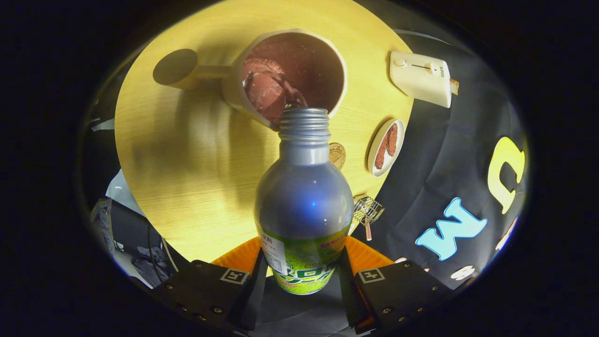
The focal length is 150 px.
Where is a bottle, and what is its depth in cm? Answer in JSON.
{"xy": [304, 199], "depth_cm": 7.4}
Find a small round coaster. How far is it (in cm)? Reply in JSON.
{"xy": [335, 148], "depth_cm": 28.8}
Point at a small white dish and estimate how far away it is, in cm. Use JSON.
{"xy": [377, 172], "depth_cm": 41.3}
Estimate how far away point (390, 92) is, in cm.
29.4
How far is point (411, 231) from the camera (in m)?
0.546
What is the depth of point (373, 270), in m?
0.067
